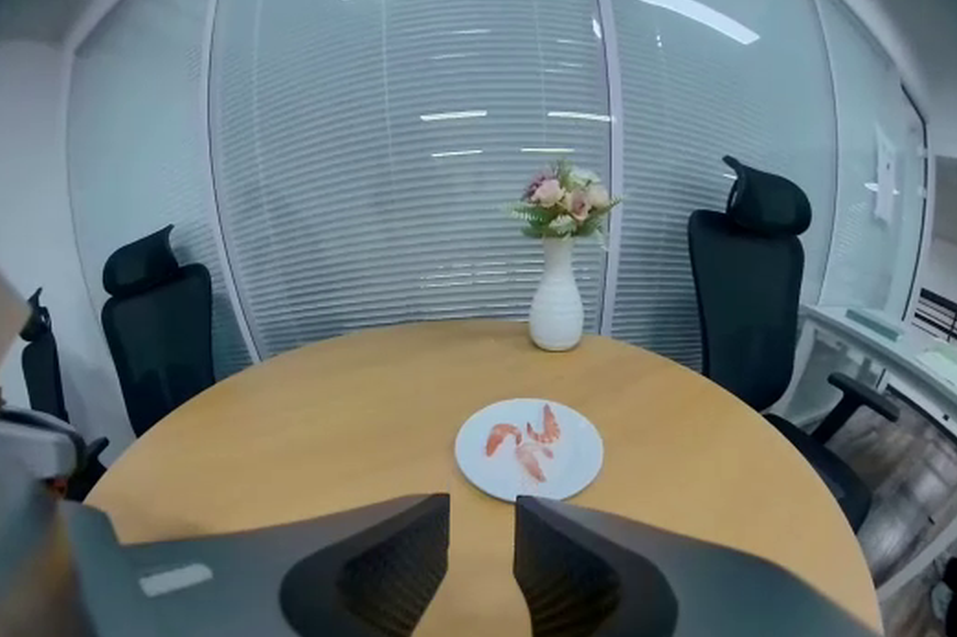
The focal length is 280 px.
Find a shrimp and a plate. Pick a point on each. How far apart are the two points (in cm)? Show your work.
Shrimp: at (531, 467), depth ~ 25.5 cm
Plate: at (572, 474), depth ~ 23.9 cm
Gap in the image plane ~ 3.6 cm
Depth gap = 25.5 - 23.9 = 1.6 cm
Distance = sqrt(gap in the image plane**2 + depth gap**2) = sqrt(3.6**2 + 1.6**2) = 3.9 cm
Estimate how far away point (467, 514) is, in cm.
22.0
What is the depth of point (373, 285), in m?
0.710
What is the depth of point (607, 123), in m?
0.523
